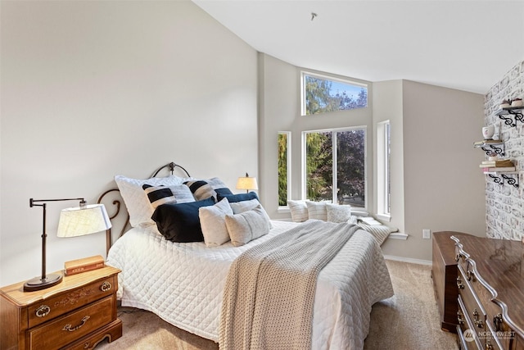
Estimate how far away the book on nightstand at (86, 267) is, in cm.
202.3
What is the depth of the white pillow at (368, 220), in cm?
412.5
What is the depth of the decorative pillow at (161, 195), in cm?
244.6
